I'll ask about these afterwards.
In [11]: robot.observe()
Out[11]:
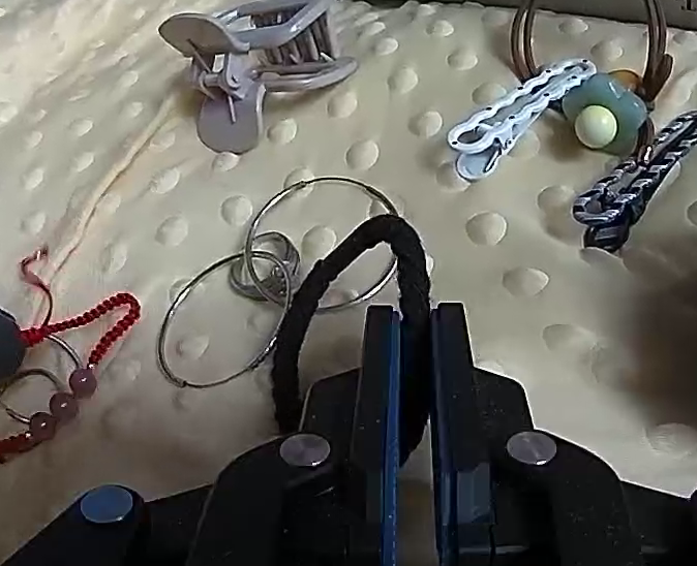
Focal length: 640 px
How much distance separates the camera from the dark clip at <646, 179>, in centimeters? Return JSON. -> {"result_cm": 15.1}
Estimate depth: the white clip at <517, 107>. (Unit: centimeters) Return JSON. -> {"result_cm": 17.6}
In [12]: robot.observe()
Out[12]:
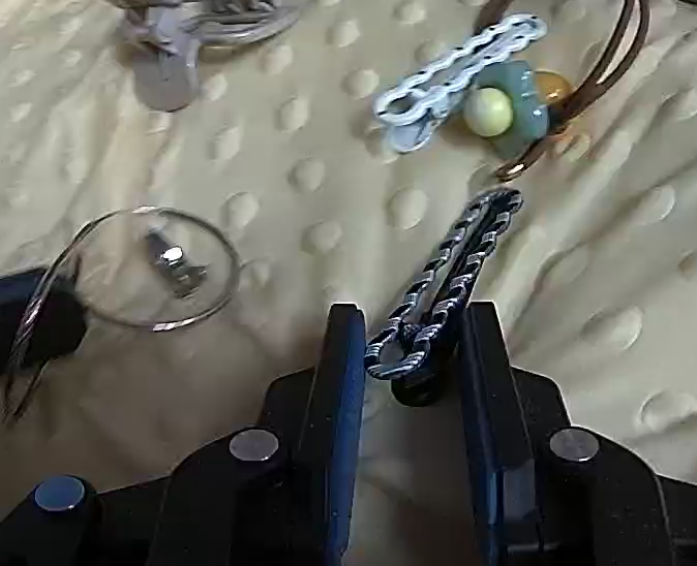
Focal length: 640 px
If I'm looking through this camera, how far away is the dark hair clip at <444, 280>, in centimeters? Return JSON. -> {"result_cm": 13.1}
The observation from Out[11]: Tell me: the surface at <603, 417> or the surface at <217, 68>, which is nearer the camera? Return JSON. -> {"result": "surface at <603, 417>"}
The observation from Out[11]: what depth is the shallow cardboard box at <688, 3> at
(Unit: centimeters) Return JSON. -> {"result_cm": 17.6}
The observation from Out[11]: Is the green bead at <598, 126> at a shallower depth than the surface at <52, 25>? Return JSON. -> {"result": true}
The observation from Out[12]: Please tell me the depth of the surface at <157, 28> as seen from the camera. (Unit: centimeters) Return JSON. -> {"result_cm": 17.4}
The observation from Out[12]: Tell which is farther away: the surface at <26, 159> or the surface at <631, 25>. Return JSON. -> {"result": "surface at <26, 159>"}
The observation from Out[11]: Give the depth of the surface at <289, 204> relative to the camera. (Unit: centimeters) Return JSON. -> {"result_cm": 19.2}
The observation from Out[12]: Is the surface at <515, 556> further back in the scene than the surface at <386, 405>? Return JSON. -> {"result": false}
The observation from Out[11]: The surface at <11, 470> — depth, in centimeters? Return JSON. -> {"result_cm": 15.6}
